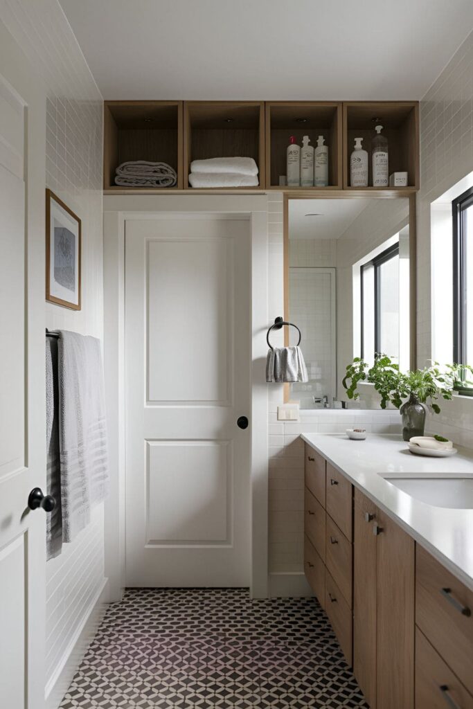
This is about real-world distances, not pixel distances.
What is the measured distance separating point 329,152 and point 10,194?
220 cm

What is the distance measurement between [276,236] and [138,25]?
118 cm

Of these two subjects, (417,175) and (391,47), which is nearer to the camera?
(391,47)

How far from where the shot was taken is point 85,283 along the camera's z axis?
8.38 feet

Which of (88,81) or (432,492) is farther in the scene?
(88,81)

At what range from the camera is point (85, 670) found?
2.25 metres

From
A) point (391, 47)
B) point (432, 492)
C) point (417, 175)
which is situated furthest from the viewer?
point (417, 175)

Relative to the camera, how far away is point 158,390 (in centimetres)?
304

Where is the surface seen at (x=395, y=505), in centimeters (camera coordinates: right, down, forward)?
(44, 41, 150)

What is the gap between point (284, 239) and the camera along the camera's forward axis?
2953mm

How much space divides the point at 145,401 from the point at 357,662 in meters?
1.69

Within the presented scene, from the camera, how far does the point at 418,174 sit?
2.89 metres

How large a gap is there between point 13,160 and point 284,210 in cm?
184

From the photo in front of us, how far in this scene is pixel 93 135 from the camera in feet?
8.76

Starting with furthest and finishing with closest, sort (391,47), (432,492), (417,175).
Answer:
(417,175), (391,47), (432,492)

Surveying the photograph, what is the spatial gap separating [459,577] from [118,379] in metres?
2.17

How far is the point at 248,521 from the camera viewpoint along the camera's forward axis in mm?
3045

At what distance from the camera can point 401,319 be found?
117 inches

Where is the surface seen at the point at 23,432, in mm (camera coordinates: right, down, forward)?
(-545, 199, 1399)

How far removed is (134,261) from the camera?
9.93ft

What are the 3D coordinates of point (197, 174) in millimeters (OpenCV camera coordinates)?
(-208, -946, 2881)

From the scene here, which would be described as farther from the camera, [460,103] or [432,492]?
[460,103]

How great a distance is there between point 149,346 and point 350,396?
44.7 inches
